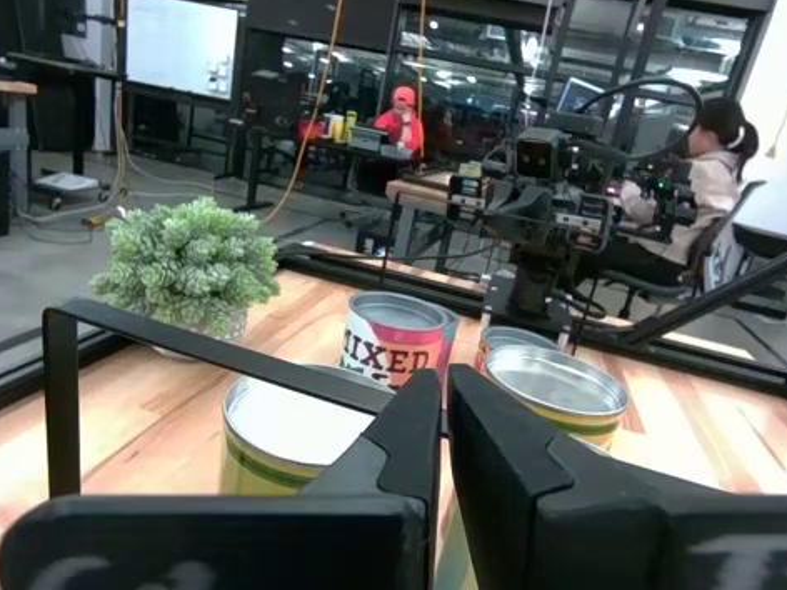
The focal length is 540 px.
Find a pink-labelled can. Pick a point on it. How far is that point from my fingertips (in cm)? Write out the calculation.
Where the fingertips would meet: pixel (440, 390), depth ≈ 11.0 cm
Pink-labelled can: pixel (394, 334), depth ≈ 26.1 cm
Ahead = object depth − fingertip depth = 26.1 − 11.0 = 15.1 cm
Right of the fingertips ≈ -0.8 cm
Down from the fingertips ≈ -0.1 cm
Straight-line distance = √(ahead² + right² + down²) = √(15.1² + (-0.8)² + (-0.1)²) = 15.1 cm
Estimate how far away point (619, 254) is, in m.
2.321
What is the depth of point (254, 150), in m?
4.130
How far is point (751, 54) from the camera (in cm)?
402.4
